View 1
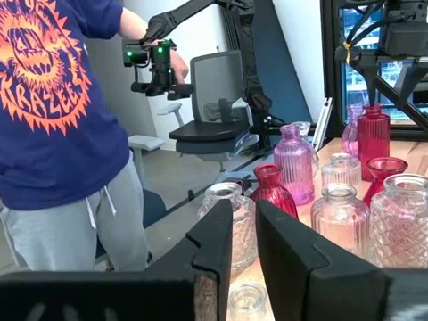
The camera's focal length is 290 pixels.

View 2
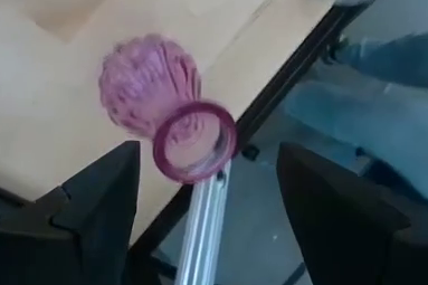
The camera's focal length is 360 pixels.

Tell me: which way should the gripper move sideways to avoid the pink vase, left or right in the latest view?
Right
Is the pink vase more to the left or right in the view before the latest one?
Right
